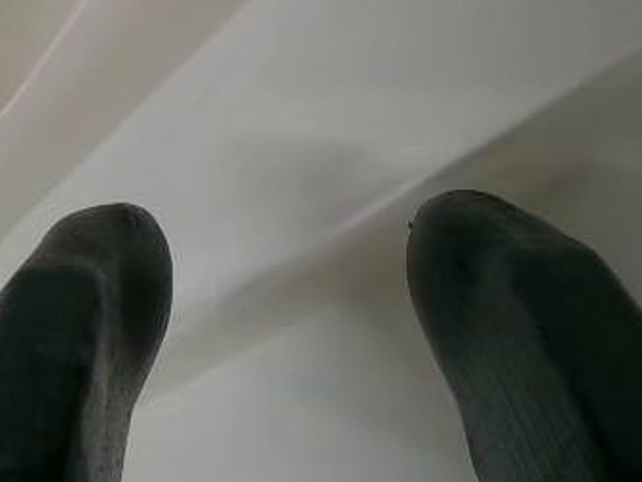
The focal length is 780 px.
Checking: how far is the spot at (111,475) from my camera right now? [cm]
7.5 centimetres, roughly.
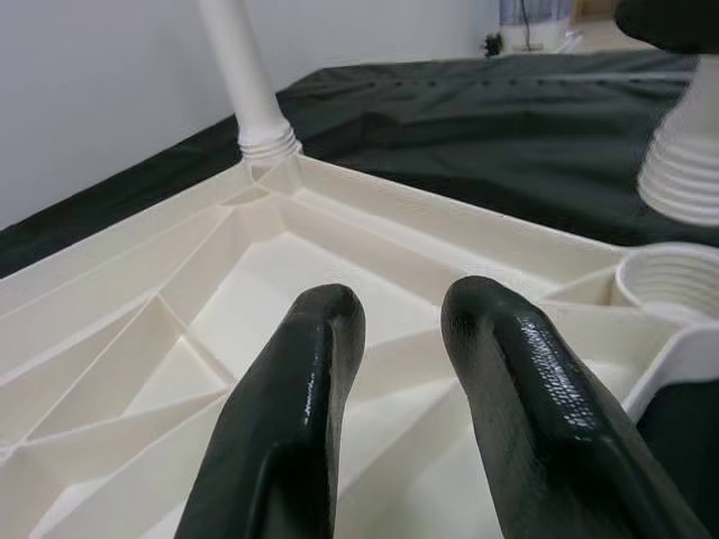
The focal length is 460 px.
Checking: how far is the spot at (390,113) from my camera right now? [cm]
54.9 centimetres, roughly.
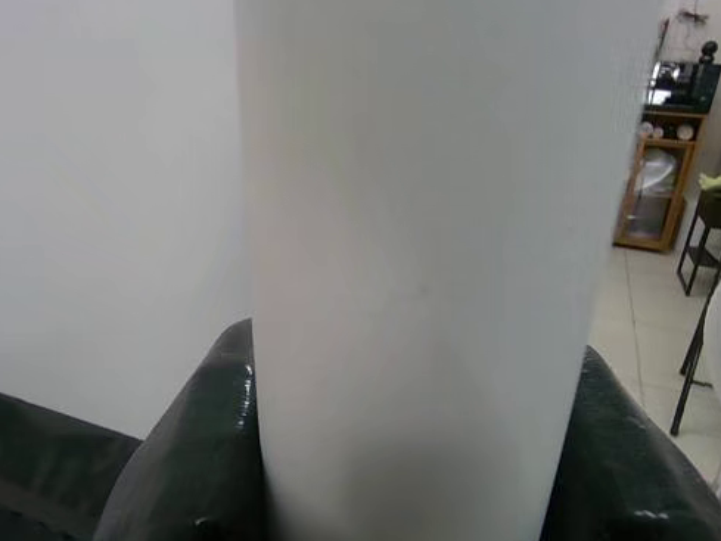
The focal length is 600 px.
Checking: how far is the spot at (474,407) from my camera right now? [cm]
5.5 centimetres, roughly.
